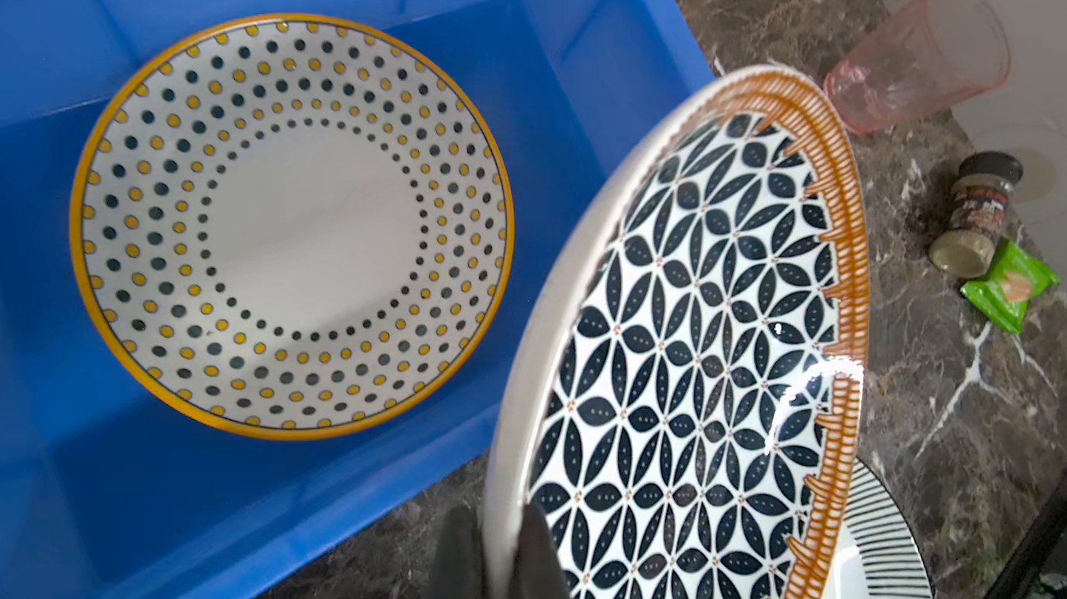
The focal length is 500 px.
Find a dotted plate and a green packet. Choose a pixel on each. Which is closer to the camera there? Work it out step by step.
Dotted plate: at (294, 212), depth ~ 26.9 cm
Green packet: at (1018, 277), depth ~ 41.5 cm
Compare the depths: 26.9 < 41.5
Closer: dotted plate
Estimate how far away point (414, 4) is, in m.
0.315
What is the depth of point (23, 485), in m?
0.198
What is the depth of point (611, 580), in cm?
14.9
